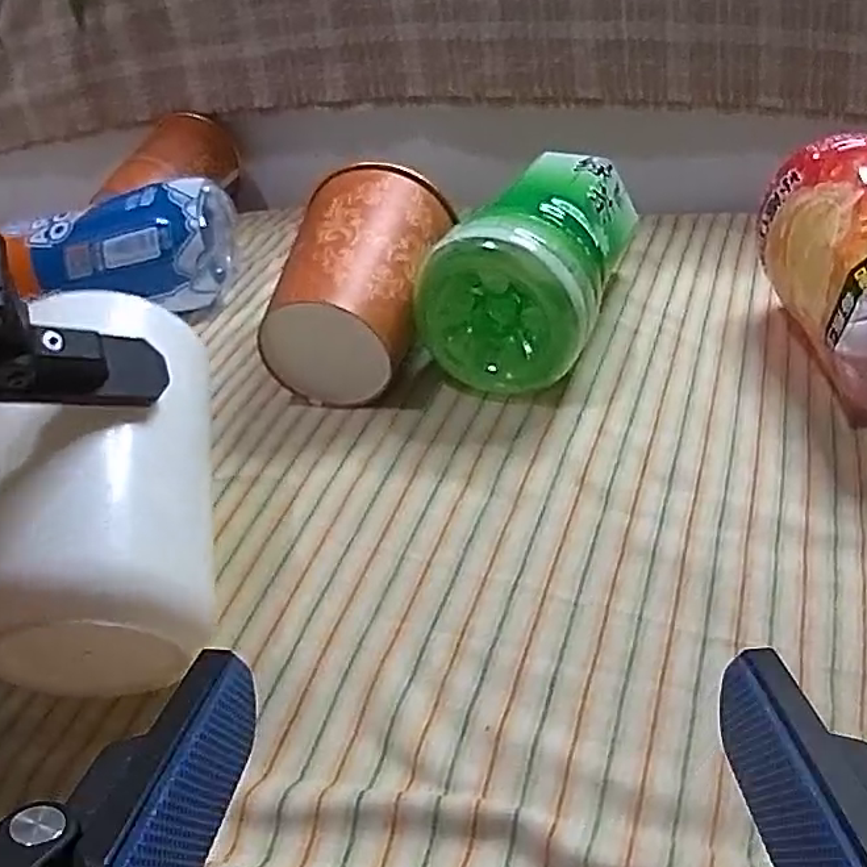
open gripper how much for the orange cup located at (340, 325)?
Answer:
Looks like 5.1 cm.
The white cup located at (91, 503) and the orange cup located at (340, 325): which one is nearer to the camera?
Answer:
The white cup sits closer.
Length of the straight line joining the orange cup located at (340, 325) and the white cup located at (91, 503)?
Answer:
It comes to 12.5 cm.
